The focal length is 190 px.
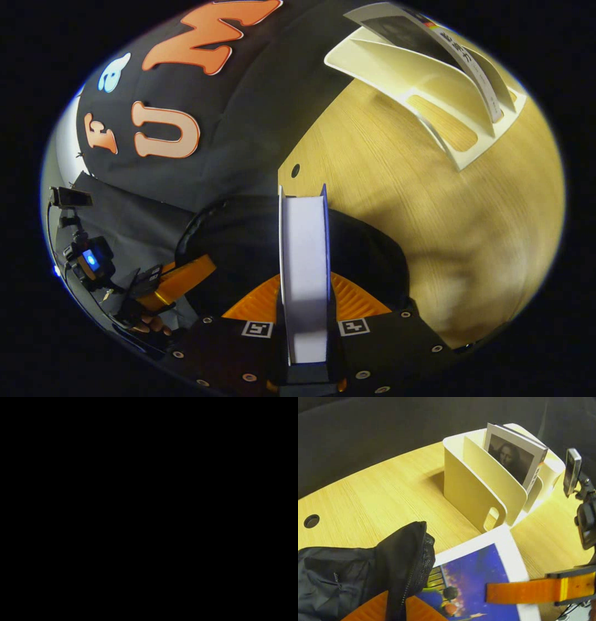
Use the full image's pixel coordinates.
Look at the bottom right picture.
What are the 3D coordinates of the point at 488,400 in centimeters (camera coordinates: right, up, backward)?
(21.8, 51.8, -66.1)

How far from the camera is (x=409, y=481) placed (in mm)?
601

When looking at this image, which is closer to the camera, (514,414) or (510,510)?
(510,510)

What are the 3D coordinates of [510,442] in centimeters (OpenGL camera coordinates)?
(16.9, 18.3, -42.1)

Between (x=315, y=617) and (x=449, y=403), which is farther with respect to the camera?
(x=449, y=403)

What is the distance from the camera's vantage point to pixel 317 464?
468 millimetres

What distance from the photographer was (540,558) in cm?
46.0

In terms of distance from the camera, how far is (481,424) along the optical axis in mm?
746

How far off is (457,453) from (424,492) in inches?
6.82

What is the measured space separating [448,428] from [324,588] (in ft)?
2.494

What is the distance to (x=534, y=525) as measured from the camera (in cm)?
53.2

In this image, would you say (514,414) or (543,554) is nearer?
(543,554)

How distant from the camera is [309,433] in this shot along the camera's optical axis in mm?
369

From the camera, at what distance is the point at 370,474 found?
0.613 meters

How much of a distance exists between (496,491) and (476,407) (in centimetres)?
44.3

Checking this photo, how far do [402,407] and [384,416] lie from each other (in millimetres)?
70

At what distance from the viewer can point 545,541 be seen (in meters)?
0.498
